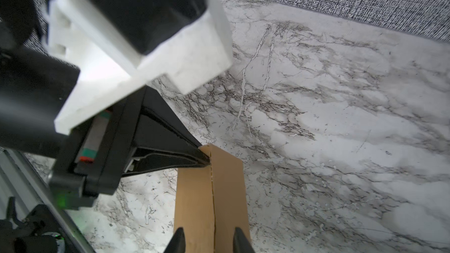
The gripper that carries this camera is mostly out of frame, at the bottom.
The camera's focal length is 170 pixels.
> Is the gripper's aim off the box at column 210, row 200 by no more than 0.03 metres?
yep
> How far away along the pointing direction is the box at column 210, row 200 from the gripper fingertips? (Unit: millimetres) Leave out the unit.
46
